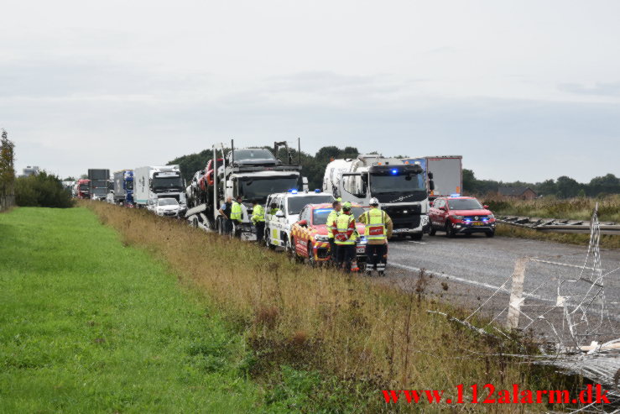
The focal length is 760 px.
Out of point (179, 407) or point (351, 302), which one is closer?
point (179, 407)

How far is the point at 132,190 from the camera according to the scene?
71.0 m

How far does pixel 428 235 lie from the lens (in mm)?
33844

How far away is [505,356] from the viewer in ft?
23.2

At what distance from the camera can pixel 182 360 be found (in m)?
8.34

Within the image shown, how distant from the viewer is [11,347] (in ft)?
29.8

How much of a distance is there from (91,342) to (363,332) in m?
3.39

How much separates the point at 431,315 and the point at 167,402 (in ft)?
12.3

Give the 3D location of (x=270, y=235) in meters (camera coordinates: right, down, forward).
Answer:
(-1.24, 0.89, 23.86)

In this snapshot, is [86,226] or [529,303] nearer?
[529,303]

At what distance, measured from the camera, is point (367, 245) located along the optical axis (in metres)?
16.7

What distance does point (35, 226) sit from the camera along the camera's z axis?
1502 inches

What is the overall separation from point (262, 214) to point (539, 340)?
1742 cm

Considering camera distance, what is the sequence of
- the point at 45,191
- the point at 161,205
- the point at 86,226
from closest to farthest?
the point at 86,226, the point at 161,205, the point at 45,191

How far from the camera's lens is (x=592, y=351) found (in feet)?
19.5

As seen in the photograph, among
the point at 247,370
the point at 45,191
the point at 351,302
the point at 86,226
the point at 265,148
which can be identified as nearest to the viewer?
the point at 247,370

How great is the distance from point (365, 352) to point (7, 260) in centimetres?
1470

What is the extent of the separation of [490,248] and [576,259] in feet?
19.7

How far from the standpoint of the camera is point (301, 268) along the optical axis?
605 inches

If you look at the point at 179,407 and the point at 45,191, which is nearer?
the point at 179,407

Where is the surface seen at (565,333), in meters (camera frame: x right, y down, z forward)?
(3.18, 1.58, 9.48)

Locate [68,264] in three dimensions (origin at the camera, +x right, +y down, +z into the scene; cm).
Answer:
(-602, 144, 1897)

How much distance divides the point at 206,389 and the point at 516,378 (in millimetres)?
2835
